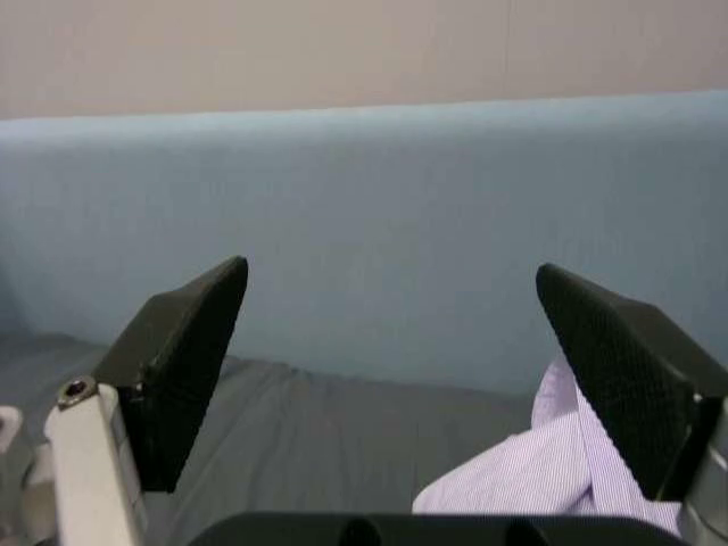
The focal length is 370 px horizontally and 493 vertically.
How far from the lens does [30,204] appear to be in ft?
2.575

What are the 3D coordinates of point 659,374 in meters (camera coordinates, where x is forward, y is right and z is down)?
(0.079, 0.065, 0.016)

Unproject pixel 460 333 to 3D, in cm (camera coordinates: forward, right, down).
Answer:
(67.2, 18.2, 8.0)

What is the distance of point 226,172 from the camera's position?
69.6 centimetres

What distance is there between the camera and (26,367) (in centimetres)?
74.7

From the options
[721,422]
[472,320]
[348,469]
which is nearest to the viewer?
[721,422]

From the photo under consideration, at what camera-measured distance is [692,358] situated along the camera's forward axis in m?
0.079

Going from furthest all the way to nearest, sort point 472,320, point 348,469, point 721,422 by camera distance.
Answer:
point 472,320
point 348,469
point 721,422

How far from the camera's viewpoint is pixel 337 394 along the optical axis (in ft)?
2.045

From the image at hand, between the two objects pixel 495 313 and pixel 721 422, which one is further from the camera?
pixel 495 313

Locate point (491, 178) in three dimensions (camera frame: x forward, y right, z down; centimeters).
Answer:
(59.6, 21.3, -11.8)

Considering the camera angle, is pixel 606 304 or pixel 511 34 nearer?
pixel 606 304

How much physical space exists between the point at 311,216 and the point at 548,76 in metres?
0.484

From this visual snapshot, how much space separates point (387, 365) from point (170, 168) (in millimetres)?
511

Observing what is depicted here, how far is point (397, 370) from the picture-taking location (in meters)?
0.709

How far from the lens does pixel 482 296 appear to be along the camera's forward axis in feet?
2.125

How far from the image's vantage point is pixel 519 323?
0.649m

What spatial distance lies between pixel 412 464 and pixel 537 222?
0.354 metres

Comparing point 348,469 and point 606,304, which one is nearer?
point 606,304

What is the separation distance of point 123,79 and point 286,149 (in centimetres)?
47.1

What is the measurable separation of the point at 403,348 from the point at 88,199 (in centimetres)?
68.7

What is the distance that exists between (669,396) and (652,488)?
1.7 centimetres

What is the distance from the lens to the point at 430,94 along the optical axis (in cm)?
72.6
